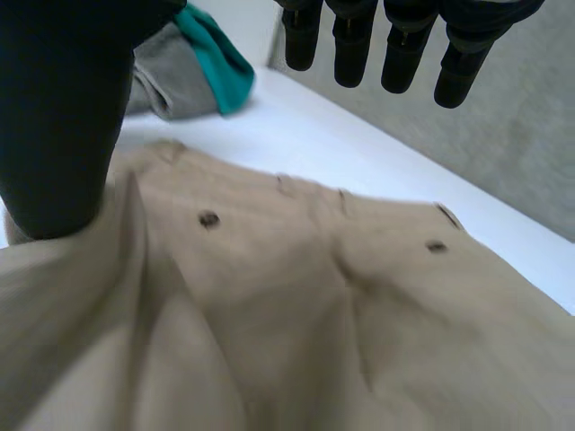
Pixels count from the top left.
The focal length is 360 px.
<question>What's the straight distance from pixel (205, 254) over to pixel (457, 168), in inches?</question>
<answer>22.9 inches</answer>
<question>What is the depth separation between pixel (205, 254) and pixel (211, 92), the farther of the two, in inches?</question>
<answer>11.7 inches</answer>
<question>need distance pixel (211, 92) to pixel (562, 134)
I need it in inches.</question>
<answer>20.8 inches</answer>
